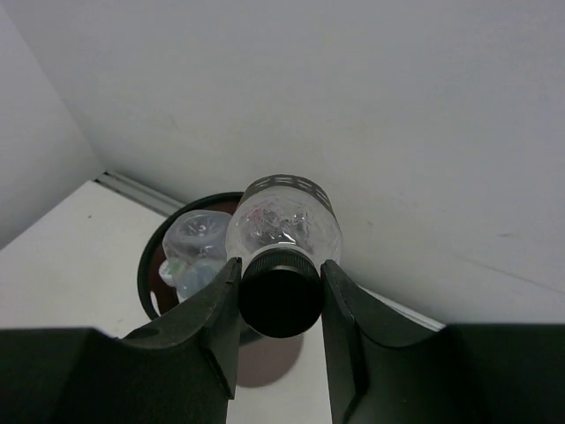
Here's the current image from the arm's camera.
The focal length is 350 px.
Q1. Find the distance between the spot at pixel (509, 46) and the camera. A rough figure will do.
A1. 28 cm

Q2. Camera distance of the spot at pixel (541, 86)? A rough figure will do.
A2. 29 cm

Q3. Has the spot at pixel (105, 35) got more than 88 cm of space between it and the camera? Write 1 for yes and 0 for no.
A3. 0

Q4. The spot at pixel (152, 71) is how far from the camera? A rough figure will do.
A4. 55 cm

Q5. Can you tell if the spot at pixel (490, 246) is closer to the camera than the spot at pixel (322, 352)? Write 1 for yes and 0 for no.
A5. 1

